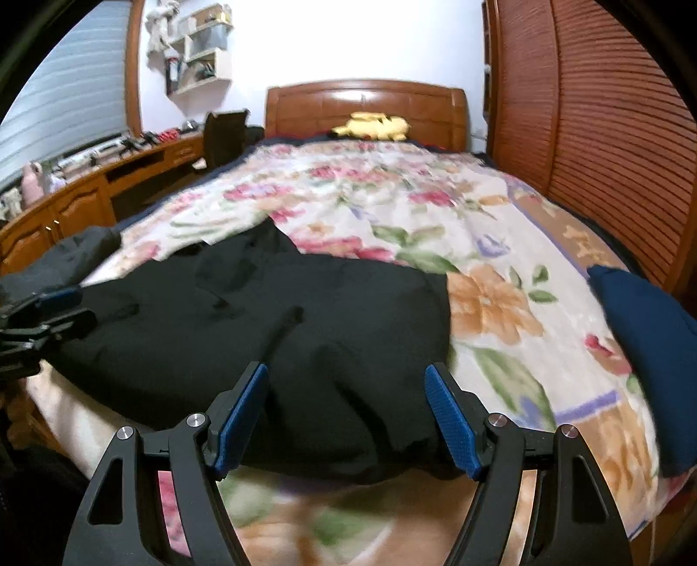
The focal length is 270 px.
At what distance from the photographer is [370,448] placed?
131mm

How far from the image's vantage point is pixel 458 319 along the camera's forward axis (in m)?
0.29

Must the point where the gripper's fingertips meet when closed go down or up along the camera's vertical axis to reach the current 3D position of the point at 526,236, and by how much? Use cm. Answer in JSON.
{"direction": "up", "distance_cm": 17.1}

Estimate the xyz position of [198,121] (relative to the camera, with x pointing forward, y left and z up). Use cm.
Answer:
(174.8, 130.5, 156.5)

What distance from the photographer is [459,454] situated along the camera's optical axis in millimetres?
74

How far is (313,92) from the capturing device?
152.9 cm

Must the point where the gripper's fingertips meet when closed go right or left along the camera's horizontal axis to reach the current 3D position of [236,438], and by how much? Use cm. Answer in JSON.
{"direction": "left", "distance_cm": 3.8}

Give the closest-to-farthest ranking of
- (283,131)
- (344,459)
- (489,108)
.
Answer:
1. (344,459)
2. (489,108)
3. (283,131)

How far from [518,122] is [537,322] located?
128.3cm

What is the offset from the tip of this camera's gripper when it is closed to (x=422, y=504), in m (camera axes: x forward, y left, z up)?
(0.020, -0.049, -0.102)

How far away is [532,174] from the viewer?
3.022ft

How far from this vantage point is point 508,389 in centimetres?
21.4

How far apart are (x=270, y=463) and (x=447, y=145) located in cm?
198.8

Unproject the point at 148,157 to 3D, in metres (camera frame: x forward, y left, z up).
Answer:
(1.187, 1.229, 0.889)

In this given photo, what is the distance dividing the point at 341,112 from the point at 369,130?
1.023 ft

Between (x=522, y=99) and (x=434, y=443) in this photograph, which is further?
(x=522, y=99)

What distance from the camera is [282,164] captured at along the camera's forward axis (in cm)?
119.1

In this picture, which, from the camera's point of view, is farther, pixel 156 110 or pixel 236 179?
pixel 156 110

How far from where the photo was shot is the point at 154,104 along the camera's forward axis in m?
1.31

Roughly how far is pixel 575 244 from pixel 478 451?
59.2cm

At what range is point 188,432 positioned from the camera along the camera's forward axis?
68mm

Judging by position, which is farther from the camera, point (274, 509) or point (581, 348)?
point (581, 348)

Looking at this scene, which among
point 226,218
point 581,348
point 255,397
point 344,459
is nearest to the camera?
point 255,397

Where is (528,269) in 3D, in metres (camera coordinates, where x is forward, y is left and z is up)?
(0.386, -0.292, 0.055)

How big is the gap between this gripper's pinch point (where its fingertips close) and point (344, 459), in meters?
0.05

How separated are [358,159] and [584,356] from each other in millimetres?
1273

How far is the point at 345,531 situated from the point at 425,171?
1142 millimetres
